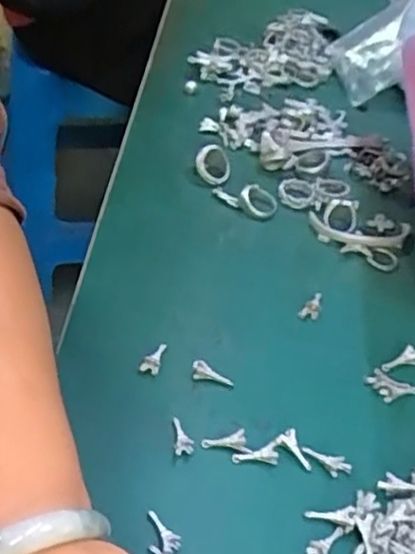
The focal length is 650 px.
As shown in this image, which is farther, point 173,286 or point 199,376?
point 173,286

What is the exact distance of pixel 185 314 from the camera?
36.8cm

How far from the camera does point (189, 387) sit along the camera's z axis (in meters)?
0.330

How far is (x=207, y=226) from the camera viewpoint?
427 mm

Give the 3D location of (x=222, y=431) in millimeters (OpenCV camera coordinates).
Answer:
(7, 74, 310)

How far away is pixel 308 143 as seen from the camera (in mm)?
499

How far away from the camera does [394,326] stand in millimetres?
374

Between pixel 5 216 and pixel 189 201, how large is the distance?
0.174 meters

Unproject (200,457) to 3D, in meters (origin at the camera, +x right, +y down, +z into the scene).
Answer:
(-0.003, 0.085, 0.301)

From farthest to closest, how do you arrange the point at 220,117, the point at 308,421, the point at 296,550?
the point at 220,117 > the point at 308,421 > the point at 296,550

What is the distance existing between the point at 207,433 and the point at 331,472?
61mm

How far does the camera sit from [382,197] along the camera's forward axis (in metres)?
0.478

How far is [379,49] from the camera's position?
59.2cm

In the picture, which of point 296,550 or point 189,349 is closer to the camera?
point 296,550

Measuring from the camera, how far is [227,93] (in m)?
0.543

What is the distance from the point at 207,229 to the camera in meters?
0.425

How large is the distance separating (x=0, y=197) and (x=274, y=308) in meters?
0.165

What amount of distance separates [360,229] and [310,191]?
0.140 feet

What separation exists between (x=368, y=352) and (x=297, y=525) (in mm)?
112

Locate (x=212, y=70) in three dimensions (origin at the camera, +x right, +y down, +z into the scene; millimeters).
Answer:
(3, -164, 551)

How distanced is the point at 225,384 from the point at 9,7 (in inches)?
32.94

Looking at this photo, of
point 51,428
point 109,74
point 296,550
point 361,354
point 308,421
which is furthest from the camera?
point 109,74
